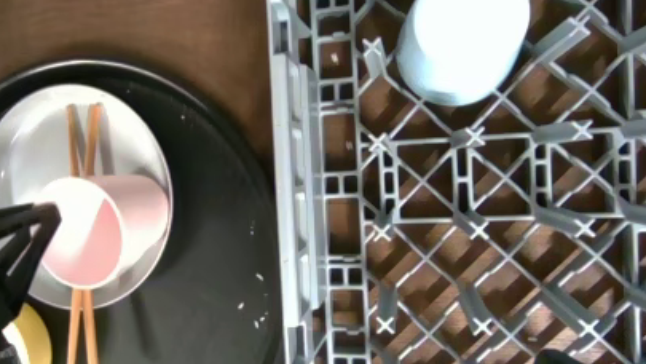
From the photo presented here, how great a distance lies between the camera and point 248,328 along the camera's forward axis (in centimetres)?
40.9

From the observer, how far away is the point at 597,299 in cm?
36.4

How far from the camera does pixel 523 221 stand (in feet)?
1.21

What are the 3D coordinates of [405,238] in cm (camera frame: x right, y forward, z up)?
(5.8, 37.8, -4.0)

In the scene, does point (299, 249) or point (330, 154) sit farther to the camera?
point (330, 154)

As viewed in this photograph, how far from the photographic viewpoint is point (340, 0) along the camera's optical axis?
384 millimetres

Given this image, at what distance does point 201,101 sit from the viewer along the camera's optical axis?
393 millimetres

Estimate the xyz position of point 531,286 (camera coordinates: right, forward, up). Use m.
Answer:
(0.142, 0.371, -0.072)

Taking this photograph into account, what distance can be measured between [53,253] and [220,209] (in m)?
0.13

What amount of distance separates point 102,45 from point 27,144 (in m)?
0.11

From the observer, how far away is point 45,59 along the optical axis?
434 mm

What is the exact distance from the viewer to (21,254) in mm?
340

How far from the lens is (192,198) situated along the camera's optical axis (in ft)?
1.35

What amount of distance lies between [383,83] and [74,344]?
12.76 inches

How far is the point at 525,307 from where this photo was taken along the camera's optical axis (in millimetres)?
368

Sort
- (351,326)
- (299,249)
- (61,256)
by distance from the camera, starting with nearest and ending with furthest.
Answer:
1. (299,249)
2. (61,256)
3. (351,326)

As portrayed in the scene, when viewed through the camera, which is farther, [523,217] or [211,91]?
[211,91]

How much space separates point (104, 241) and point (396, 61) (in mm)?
240

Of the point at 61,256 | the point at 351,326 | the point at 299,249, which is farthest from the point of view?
the point at 351,326

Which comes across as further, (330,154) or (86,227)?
(330,154)

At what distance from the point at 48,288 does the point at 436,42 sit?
36.9 centimetres

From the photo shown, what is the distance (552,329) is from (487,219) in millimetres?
88

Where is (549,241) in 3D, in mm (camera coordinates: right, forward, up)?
(152, 368, -41)
